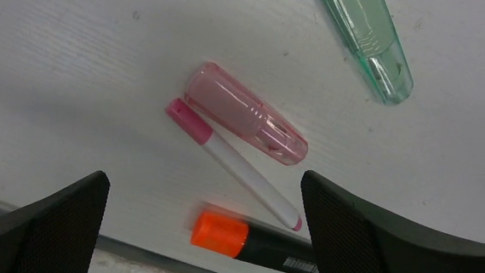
**To bring the green cap seen at (x=365, y=29) and the gripper together by moving only the gripper, which way should it go in the camera view: left or right?**
right

**Which answer, right or left, is the true side of the gripper where the green cap seen at (x=365, y=29) sits in the camera view?**
right

